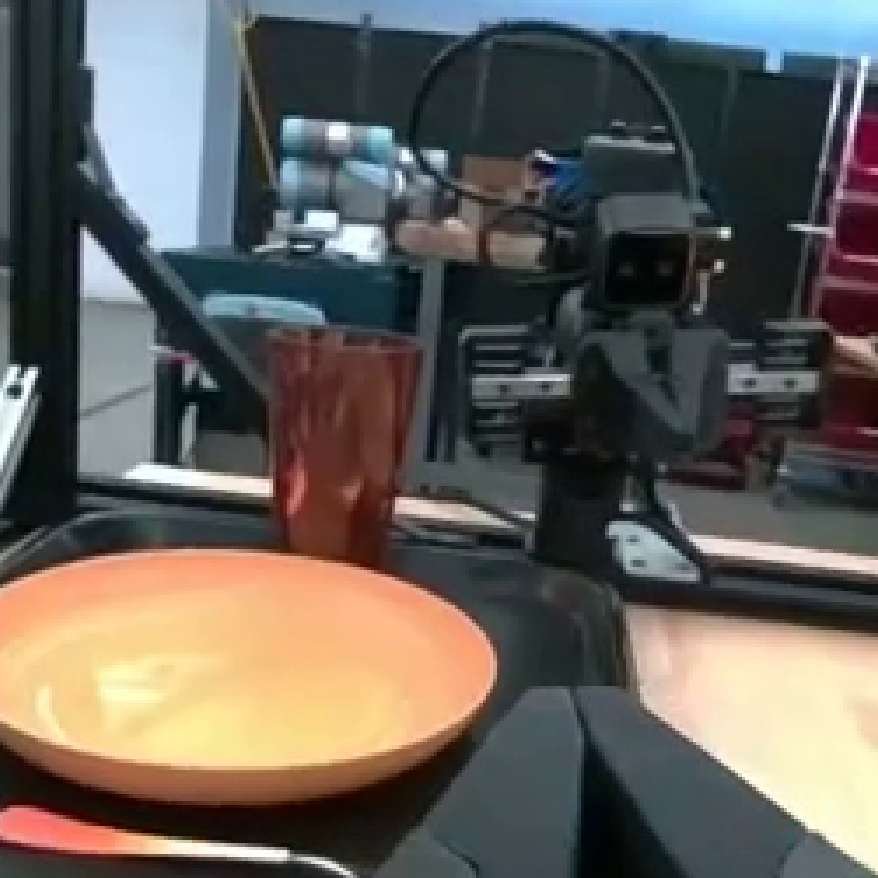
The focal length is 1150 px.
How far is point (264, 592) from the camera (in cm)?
61.9
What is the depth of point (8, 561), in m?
0.647
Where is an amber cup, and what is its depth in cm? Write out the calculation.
Location: (348, 372)
Edges: (344, 330), (344, 561)
Apparent size = 561 − 330 = 231 px
True size ≈ 12.9 cm
Distance = focal length × true size ÷ apparent size = 1150 × 12.9 ÷ 231 = 64.2 cm
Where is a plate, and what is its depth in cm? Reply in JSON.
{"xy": [215, 676], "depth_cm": 56.0}
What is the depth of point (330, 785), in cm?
43.7
